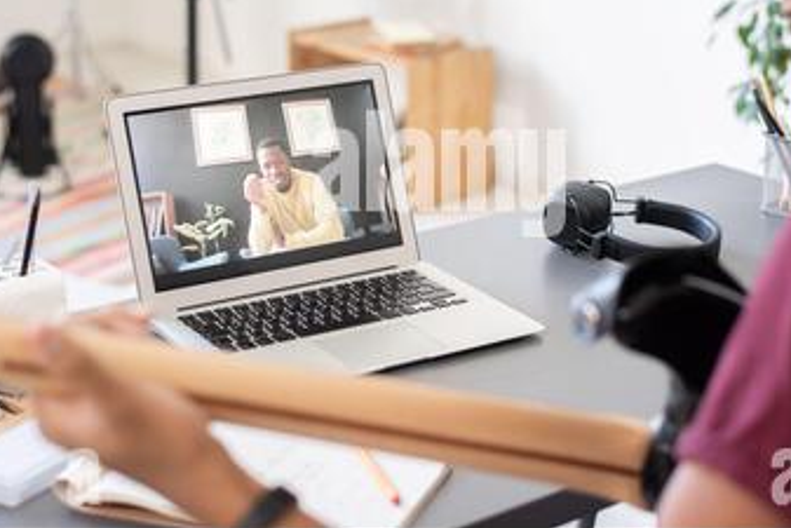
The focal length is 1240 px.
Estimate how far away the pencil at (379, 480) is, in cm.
99.7
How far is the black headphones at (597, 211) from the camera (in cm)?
149.6
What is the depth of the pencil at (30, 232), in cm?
127.2
